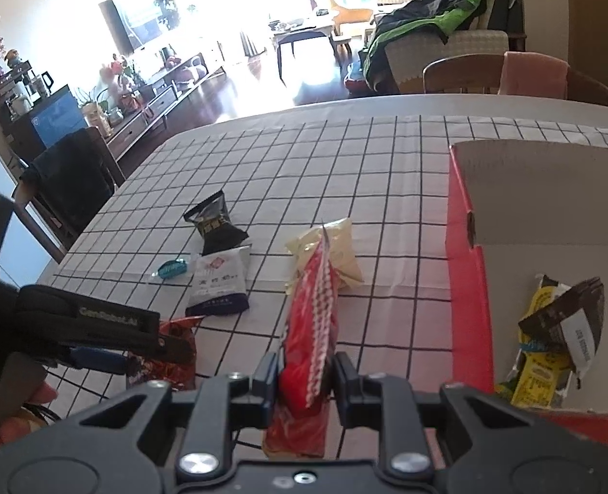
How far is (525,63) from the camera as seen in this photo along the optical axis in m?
0.604

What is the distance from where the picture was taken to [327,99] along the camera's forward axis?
277.4 cm

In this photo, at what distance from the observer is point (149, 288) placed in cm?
38.7

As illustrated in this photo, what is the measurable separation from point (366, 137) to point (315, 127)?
10.2 centimetres

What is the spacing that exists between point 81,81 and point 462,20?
2.854 meters

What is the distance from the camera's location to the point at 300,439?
108 millimetres

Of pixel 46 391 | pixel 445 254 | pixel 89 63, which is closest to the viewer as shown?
pixel 46 391

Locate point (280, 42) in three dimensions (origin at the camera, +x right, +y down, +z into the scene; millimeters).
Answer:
(-235, -2031, 3148)

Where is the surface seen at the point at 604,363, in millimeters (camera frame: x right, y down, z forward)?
(236, 85, 196)

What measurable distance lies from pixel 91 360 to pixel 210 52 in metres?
4.553

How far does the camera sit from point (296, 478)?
51 millimetres

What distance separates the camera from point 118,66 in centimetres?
271.6

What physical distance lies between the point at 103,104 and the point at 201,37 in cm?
186.6

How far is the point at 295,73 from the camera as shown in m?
3.486

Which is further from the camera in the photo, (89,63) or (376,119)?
(89,63)

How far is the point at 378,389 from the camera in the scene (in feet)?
0.292

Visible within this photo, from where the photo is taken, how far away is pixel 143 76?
303.7 centimetres

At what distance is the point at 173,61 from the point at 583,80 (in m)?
3.837

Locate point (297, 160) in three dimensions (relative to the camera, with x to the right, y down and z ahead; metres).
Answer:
(-0.009, -0.125, 0.508)

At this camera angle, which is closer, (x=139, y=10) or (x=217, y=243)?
(x=217, y=243)

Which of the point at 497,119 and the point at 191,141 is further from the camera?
the point at 191,141

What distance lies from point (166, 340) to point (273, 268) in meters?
0.159

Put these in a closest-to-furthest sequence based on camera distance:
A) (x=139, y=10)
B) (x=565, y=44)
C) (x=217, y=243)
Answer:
(x=217, y=243) → (x=565, y=44) → (x=139, y=10)
